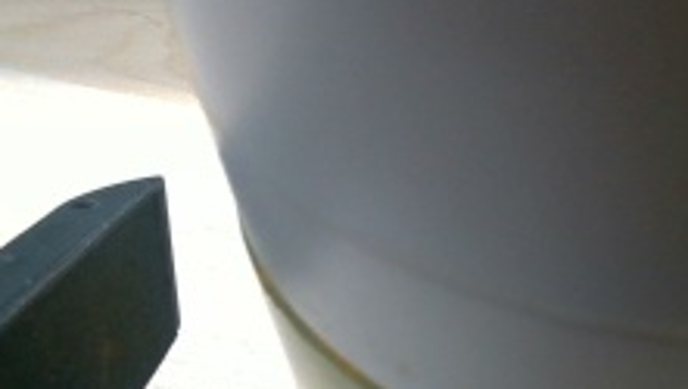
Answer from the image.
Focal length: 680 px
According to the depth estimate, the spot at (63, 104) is 22cm from the camera.
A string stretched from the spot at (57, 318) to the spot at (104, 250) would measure 1cm.
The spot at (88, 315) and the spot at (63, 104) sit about 17cm from each other.
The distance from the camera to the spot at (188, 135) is 21cm.
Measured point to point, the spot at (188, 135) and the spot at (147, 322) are 13cm apart.
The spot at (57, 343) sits 7cm from the camera.
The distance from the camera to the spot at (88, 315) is 7cm.
